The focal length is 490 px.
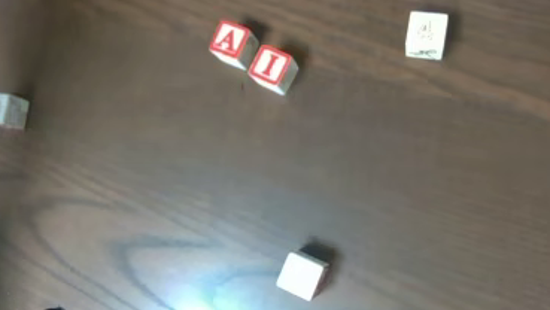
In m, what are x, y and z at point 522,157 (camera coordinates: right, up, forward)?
(0.202, -0.002, 0.381)

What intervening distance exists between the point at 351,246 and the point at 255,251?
0.278ft

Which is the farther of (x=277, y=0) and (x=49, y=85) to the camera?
(x=49, y=85)

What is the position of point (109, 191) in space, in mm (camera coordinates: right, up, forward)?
(-159, -36, 478)

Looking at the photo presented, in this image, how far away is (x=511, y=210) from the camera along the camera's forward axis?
1.235ft

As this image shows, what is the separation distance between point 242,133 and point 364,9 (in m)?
0.158

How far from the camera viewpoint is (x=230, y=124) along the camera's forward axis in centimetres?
45.4

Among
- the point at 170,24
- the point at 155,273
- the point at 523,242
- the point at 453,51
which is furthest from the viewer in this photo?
the point at 170,24

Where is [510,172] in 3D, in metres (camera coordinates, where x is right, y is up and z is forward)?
(0.192, -0.014, 0.382)

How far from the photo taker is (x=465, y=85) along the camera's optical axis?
1.319 ft

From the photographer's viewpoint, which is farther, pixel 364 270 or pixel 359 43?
pixel 359 43

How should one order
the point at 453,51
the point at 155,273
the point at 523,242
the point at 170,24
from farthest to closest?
the point at 170,24 > the point at 155,273 > the point at 453,51 > the point at 523,242

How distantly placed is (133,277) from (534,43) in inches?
16.17

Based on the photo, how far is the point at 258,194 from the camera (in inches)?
17.19

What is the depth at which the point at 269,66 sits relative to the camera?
16.51 inches

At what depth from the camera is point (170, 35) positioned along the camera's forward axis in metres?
0.486

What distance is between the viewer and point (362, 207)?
1.344 ft

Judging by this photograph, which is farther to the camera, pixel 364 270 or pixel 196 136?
pixel 196 136

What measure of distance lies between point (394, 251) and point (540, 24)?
22.6 cm

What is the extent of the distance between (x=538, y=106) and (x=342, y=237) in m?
0.195

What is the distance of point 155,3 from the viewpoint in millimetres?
496

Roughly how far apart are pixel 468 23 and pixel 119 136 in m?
0.340

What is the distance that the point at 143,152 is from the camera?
47.4 centimetres
